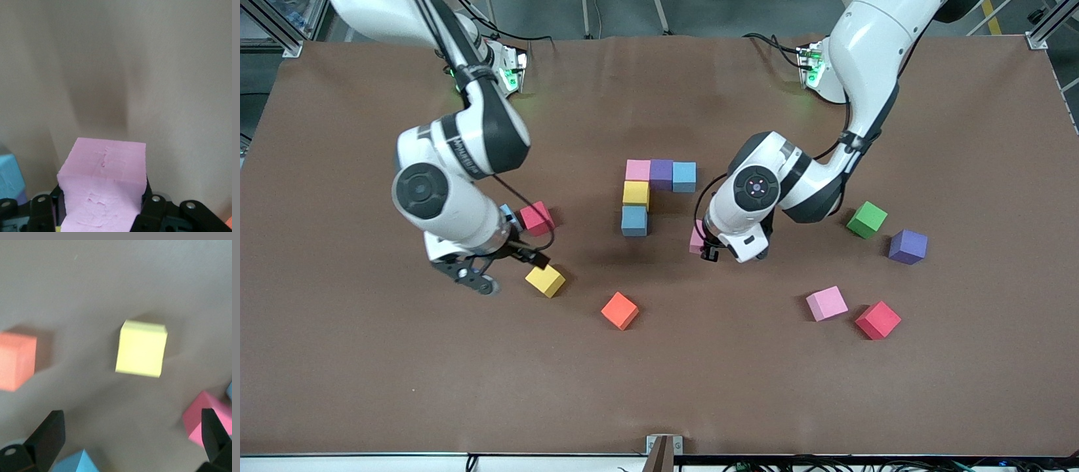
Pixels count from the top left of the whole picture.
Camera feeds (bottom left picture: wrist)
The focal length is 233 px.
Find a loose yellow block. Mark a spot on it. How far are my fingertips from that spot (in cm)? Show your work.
Where the fingertips would meet: pixel (133, 413), depth ≈ 16.4 cm
Loose yellow block: pixel (140, 348), depth ≈ 31.5 cm
Forward = object depth - fingertip depth = 31.5 - 16.4 = 15.1 cm
Right of the fingertips ≈ 0.0 cm
Down from the fingertips ≈ -3.3 cm
Total distance = √(forward² + right² + down²) = √(15.1² + 0.0² + (-3.3)²) = 15.5 cm
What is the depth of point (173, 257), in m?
0.348
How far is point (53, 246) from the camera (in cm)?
34.3
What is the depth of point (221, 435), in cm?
11.6
